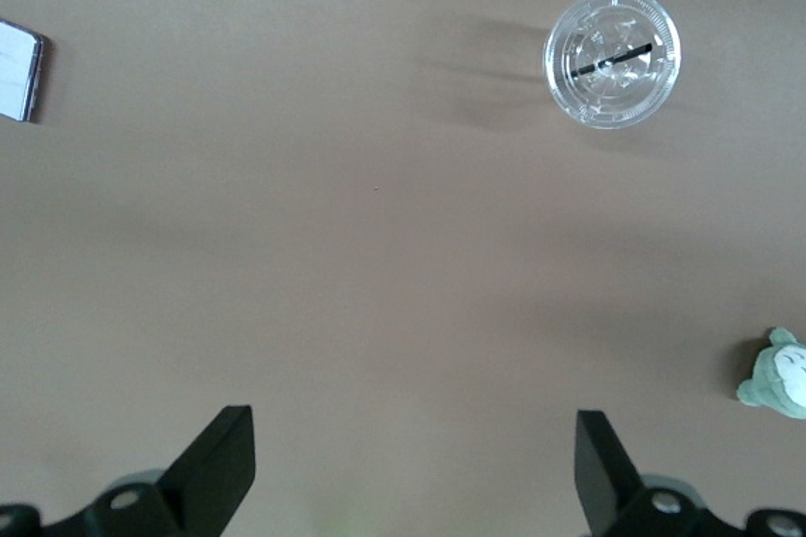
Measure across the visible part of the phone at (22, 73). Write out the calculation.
Physical size ≈ 8.6 cm
Edges: (22, 29), (22, 121)
Size in the image = 121 − 29 = 92 px
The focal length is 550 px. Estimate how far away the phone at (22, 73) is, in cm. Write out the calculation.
Distance = focal length × physical size ÷ size in the image = 550 × 8.6 ÷ 92 = 51.4 cm
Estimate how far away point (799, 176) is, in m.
0.562
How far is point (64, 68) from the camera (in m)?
0.533
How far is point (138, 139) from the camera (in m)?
0.549
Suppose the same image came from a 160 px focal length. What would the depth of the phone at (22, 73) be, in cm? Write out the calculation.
Distance = focal length × physical size ÷ size in the image = 160 × 8.6 ÷ 92 = 15.0 cm
